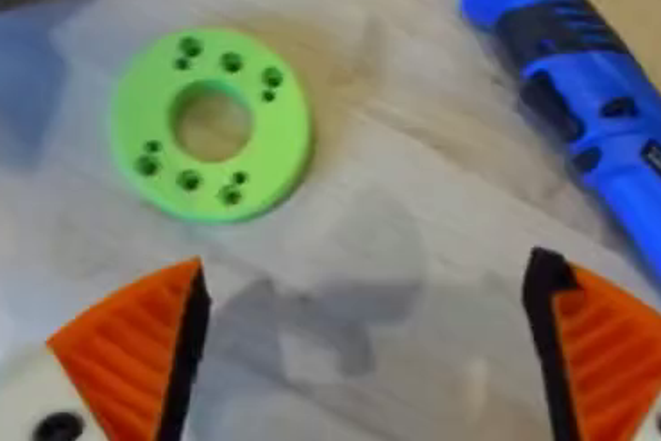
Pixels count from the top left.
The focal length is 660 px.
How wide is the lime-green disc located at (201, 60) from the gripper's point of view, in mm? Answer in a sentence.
To fit around the lime-green disc located at (201, 60), the fingers should spread 94 mm.
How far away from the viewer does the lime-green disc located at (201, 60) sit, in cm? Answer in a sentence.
The camera sees the lime-green disc located at (201, 60) at a depth of 31.6 cm.
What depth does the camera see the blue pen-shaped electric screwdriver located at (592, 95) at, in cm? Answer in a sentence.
The blue pen-shaped electric screwdriver located at (592, 95) lies at roughly 29.6 cm from the camera.
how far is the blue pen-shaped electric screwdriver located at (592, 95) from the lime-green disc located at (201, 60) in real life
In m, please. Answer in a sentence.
Taking depth into account, the lime-green disc located at (201, 60) and the blue pen-shaped electric screwdriver located at (592, 95) are 0.184 m apart.
